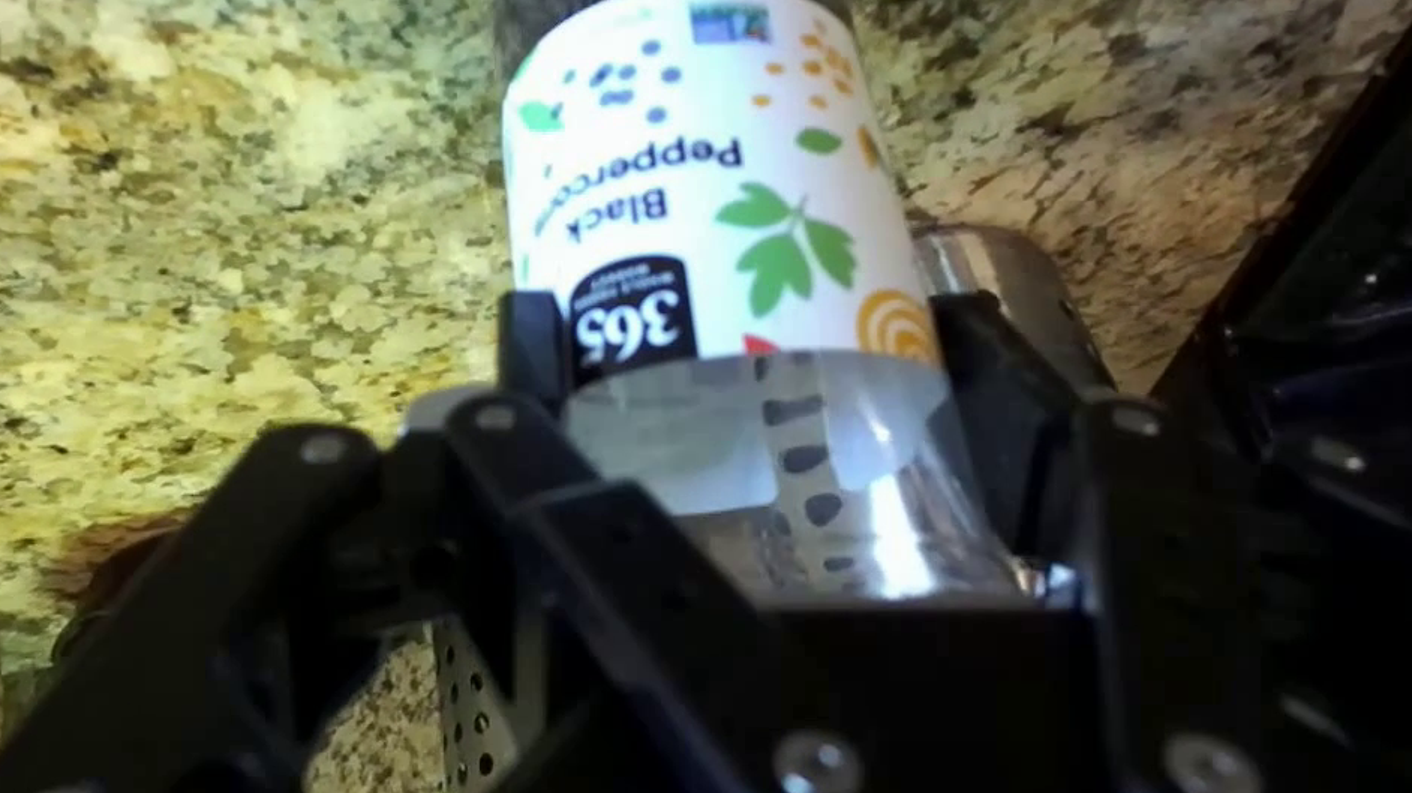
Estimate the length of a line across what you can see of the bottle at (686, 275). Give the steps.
Physical size ≈ 5.1 cm
Endpoints: (563, 311), (901, 214)
Size in pixels = √((901 − 563)² + (311 − 214)²) = 352 px
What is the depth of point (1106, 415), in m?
0.123
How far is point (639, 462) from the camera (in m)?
0.139
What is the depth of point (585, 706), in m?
0.086
